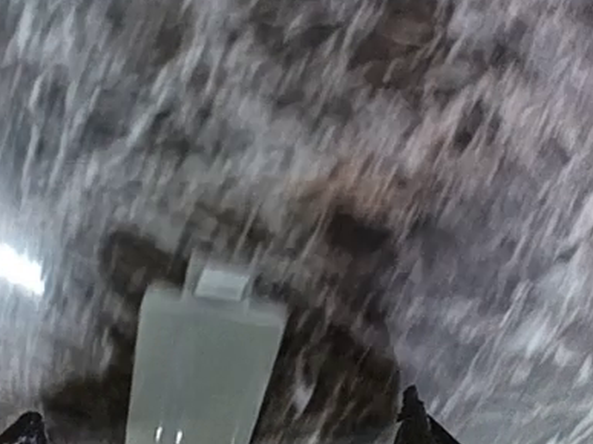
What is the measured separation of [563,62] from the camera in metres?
0.091

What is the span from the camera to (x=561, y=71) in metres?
0.091

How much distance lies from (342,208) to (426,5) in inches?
1.51

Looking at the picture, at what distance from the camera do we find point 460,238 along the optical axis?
0.318 ft

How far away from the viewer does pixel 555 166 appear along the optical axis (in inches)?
3.79

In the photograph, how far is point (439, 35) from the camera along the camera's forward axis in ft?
0.280

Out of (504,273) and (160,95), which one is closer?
(160,95)

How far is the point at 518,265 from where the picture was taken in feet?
0.332

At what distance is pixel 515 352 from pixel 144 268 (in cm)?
8.0

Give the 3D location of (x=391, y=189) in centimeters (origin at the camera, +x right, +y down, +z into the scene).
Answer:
(1.7, -0.6, 9.2)

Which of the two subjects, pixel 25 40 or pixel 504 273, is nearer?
pixel 25 40

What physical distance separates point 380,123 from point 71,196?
0.054 m

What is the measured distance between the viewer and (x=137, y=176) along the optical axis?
0.276ft

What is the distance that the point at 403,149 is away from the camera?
9.0 centimetres

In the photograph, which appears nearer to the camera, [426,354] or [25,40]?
[25,40]

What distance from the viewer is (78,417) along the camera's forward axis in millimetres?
96

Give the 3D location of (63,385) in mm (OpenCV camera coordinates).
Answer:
(-45, 33, 93)

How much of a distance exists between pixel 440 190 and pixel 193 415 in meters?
0.064

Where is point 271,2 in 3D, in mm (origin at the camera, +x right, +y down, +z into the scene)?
(-3, -35, 80)

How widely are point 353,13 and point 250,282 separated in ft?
0.163

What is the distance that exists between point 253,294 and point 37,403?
0.165 ft
